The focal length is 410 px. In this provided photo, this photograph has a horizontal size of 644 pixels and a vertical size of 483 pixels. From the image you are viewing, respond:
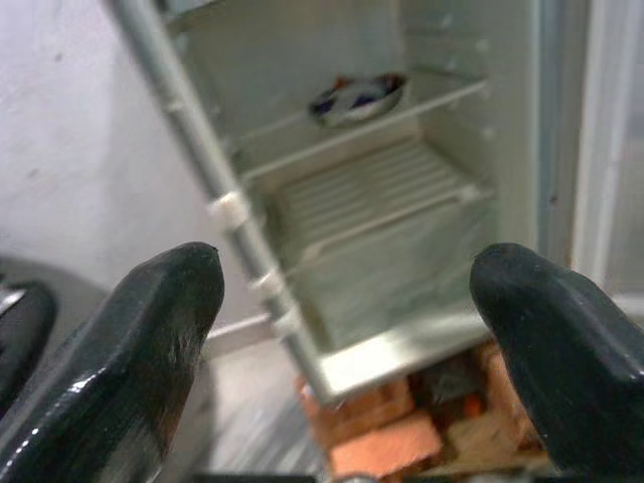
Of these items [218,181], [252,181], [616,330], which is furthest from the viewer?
[252,181]

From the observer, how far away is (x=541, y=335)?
73 millimetres

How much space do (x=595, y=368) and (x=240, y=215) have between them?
44.3cm

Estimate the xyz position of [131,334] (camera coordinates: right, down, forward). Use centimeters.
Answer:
(-2.9, 1.4, 6.1)

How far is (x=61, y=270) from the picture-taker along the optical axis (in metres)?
0.933

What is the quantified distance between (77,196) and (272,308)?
0.575m

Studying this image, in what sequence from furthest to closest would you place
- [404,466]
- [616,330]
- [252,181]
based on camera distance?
[404,466]
[252,181]
[616,330]

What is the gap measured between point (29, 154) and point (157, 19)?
600 millimetres

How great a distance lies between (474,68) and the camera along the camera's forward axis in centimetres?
58.6

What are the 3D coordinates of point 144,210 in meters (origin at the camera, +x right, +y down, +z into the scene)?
(-0.391, -0.068, 0.901)

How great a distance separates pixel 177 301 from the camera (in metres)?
0.074

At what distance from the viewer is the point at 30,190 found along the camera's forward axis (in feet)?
2.743

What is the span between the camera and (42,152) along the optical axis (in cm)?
80.7

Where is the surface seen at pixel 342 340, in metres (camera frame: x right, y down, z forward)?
(0.038, 0.183, 0.758)

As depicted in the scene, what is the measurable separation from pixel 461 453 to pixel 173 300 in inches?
34.17

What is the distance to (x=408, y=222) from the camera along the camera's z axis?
65.0 centimetres

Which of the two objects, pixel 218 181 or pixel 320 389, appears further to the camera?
pixel 320 389

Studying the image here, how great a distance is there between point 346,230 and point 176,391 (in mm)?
580

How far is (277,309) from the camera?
55.2cm

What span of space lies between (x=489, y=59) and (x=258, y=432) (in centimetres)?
86.7

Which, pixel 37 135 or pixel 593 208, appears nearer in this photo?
pixel 593 208

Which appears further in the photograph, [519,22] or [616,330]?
[519,22]

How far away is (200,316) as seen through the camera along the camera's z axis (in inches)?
3.44
